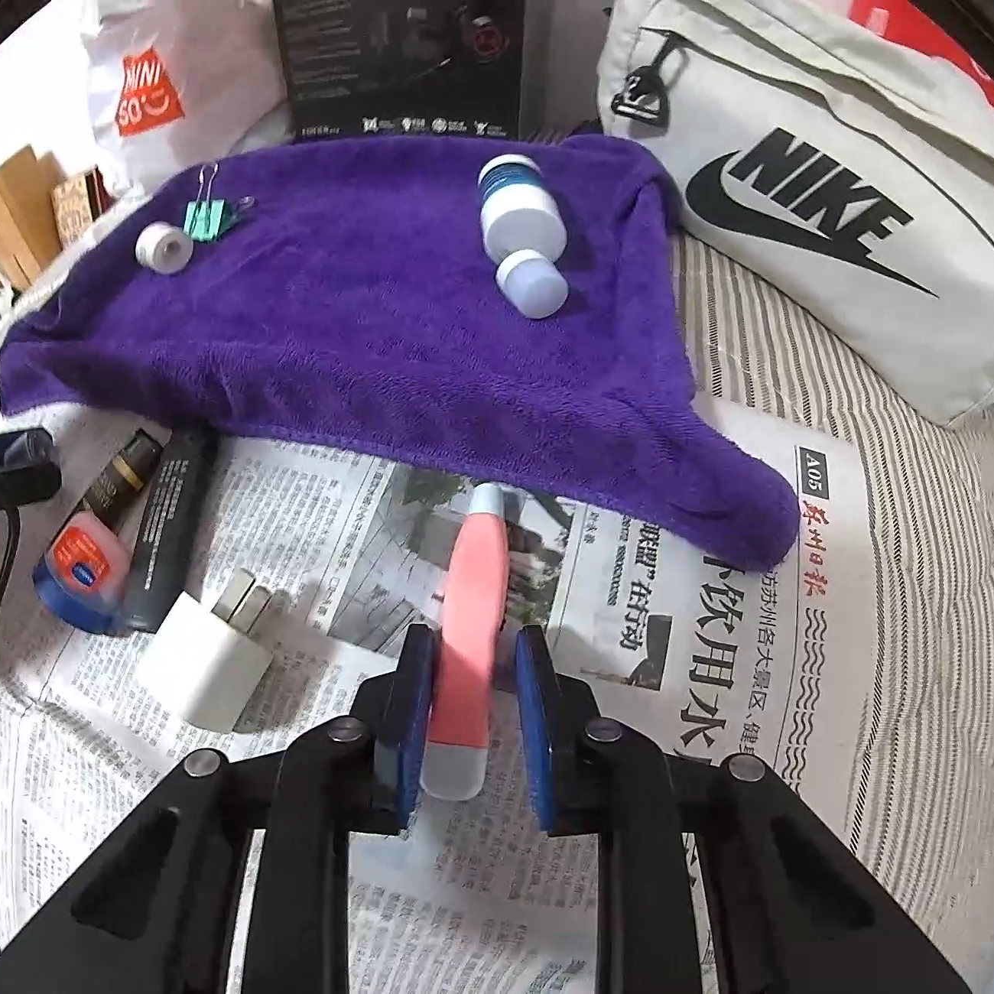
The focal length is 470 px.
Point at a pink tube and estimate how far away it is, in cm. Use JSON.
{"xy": [471, 612], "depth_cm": 12.2}
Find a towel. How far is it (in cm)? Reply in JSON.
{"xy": [353, 328], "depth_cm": 17.8}
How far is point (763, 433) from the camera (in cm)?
15.4
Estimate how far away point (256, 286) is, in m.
0.20
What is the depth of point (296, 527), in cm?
14.4
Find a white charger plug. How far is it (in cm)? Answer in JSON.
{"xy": [210, 665], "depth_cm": 9.9}
